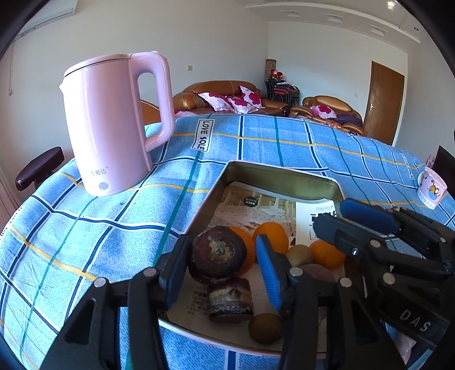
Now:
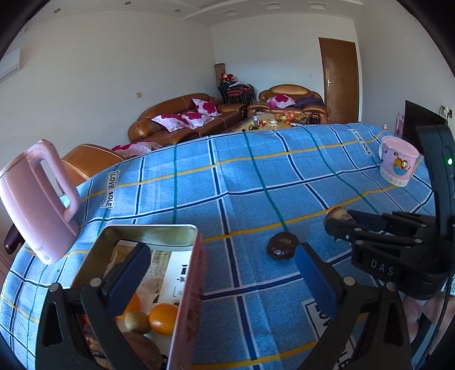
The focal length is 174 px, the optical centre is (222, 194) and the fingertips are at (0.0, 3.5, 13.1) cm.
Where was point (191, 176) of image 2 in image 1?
[292, 146]
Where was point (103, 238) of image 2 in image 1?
[226, 172]
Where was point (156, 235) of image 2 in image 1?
[285, 183]
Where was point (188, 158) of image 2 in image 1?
[289, 131]
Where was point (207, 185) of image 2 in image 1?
[308, 158]
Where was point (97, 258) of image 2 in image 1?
[218, 191]
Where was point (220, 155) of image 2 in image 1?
[316, 138]
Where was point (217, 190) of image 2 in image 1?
[318, 164]
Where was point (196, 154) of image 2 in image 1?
[296, 130]
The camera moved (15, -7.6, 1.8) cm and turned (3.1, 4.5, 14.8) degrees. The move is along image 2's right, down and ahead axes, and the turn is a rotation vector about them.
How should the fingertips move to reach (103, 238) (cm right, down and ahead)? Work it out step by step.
Match in image 1: (226, 172)
Lens distortion: too large to triangulate
Depth ≈ 19.7 cm
Right of the camera ≈ -16.8 cm
Down from the camera ≈ 6.2 cm
From the fingertips = (right, down, depth) − fingertips = (-16.8, 6.2, 19.7) − (0.0, 3.5, 13.1) = (-16.8, 2.7, 6.6) cm
Would the fingertips close on that exact spot? no
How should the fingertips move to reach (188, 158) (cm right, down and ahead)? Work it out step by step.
Match in image 1: (289, 131)
Lens distortion: too large to triangulate
Depth ≈ 34.2 cm
Right of the camera ≈ -6.9 cm
Down from the camera ≈ -7.4 cm
From the fingertips = (right, down, depth) − fingertips = (-6.9, -7.4, 34.2) − (0.0, 3.5, 13.1) = (-6.9, -10.9, 21.1) cm
Would the fingertips close on that exact spot? no
